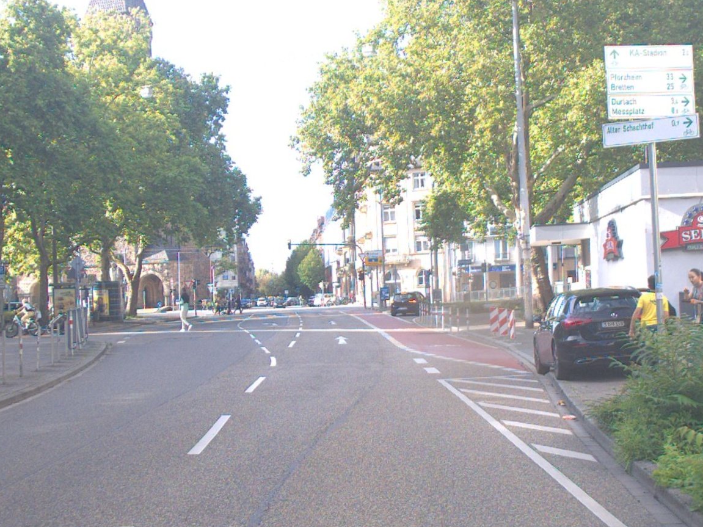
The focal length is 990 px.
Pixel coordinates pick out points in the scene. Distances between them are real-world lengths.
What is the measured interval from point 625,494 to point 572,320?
27.4ft

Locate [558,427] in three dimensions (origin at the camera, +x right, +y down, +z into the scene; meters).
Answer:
(2.33, 1.76, 11.02)

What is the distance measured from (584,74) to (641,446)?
80.1 ft

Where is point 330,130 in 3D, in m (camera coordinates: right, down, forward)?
(-0.89, -5.40, 42.17)

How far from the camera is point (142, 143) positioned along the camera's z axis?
6314 cm

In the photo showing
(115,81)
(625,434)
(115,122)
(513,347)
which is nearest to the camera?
(625,434)

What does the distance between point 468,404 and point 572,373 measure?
3321 mm

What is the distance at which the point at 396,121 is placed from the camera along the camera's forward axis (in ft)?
116

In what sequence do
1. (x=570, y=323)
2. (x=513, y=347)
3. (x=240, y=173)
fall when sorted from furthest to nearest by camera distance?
(x=240, y=173), (x=513, y=347), (x=570, y=323)

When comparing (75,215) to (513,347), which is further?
(75,215)

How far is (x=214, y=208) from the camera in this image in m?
72.0

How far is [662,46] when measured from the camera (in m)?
10.7

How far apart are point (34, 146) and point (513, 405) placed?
4272 cm

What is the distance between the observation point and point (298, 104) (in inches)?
1734

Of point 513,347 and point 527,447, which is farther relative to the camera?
point 513,347

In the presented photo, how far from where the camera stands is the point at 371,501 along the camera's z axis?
23.7ft

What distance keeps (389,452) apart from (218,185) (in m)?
66.2

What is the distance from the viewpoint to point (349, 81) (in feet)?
135

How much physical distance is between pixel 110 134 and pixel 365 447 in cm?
4946

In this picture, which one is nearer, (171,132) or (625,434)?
(625,434)

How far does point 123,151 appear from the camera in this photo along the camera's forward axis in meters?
58.1

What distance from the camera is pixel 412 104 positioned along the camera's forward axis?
34576 mm

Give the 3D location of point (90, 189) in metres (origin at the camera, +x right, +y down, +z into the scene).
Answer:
(-15.24, -4.09, 57.86)
